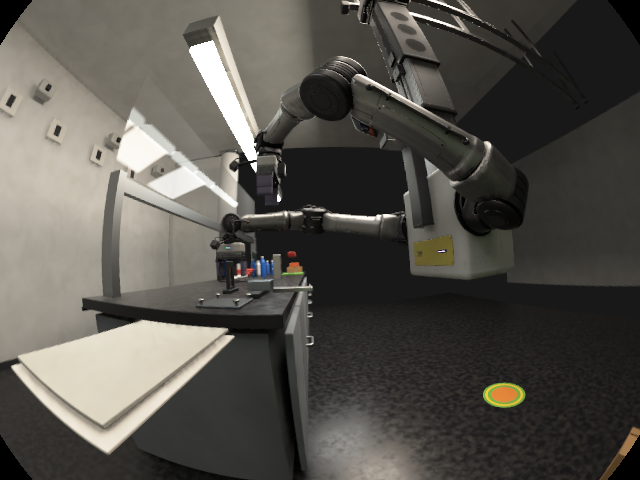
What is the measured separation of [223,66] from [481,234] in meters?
1.647

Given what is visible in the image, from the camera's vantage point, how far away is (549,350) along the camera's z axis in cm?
121.9

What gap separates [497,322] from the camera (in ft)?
8.100

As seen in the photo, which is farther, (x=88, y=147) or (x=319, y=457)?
(x=88, y=147)

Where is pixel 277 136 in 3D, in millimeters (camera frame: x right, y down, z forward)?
(-107, -261, 522)

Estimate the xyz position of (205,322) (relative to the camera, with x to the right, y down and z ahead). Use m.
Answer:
(-0.379, 0.273, 0.646)

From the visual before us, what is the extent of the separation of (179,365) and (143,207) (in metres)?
4.583

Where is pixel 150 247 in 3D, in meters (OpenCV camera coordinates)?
(-3.381, 0.150, 3.621)

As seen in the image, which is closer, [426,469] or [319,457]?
[426,469]

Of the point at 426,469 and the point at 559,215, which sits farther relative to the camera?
the point at 559,215

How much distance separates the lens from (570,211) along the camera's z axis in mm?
2954

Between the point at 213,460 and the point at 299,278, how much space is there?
183.3cm

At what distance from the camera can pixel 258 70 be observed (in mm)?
2317

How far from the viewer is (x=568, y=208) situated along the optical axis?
3010mm

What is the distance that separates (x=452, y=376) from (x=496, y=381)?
1.374 ft

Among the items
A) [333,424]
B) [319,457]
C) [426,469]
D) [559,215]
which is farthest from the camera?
[559,215]

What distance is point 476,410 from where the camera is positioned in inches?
37.41

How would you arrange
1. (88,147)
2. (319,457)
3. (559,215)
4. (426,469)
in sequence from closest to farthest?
1. (426,469)
2. (319,457)
3. (88,147)
4. (559,215)

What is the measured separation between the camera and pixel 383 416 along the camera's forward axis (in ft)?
3.842

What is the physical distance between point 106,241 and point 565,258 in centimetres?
752.3

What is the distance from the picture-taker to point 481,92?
96.20 inches

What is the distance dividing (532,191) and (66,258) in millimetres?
9701

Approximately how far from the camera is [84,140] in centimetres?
170.9
